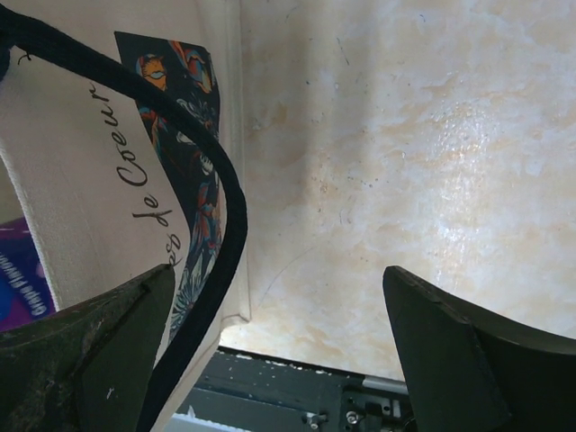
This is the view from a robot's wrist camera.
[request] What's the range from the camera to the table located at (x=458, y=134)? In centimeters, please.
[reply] About 29.4 centimeters
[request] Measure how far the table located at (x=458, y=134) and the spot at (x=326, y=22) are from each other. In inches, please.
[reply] About 5.7 inches
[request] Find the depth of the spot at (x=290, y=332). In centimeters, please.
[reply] About 40.0 centimeters
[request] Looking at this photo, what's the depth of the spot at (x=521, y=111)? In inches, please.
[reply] About 10.9 inches
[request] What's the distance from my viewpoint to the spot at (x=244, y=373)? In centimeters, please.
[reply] About 43.2 centimeters
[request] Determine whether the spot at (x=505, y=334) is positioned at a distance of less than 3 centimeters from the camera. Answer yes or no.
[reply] No
